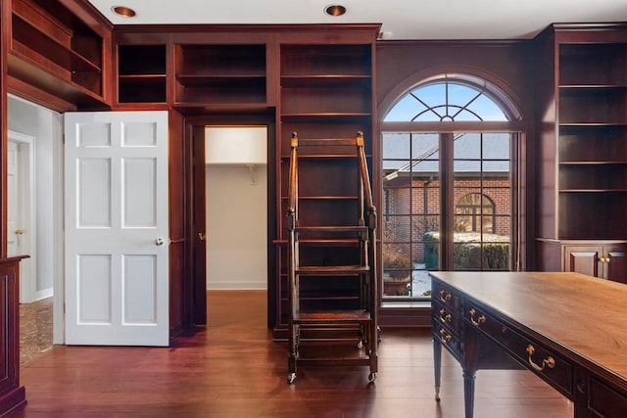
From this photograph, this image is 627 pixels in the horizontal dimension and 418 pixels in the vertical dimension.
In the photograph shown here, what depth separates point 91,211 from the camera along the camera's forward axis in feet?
10.0

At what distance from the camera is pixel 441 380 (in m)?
2.40

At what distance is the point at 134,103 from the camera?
3.24m

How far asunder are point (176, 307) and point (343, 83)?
2654mm

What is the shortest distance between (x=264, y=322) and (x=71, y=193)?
2.17m

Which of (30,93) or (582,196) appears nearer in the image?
(30,93)

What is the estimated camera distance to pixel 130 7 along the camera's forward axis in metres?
2.80

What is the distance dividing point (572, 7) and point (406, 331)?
10.3 feet

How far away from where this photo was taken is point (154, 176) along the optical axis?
3055 millimetres

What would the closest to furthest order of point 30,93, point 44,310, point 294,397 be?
1. point 294,397
2. point 30,93
3. point 44,310

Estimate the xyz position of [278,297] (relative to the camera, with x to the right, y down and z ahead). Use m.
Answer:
(-0.32, 0.81, 3.18)

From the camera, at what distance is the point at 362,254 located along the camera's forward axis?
2803 millimetres

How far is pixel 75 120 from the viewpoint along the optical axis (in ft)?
9.93

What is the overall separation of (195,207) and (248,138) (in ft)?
4.67

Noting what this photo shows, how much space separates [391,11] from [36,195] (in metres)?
4.93

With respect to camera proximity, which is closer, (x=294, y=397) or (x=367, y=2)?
(x=294, y=397)

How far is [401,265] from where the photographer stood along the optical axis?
368cm

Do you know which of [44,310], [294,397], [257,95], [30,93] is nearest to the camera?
[294,397]

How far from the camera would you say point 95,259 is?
305 centimetres

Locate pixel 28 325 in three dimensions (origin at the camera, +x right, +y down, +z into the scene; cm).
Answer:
(-296, 121, 362)

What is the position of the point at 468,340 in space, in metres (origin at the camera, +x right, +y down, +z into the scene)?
(0.76, 0.64, 1.70)

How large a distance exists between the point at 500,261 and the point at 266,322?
254 centimetres
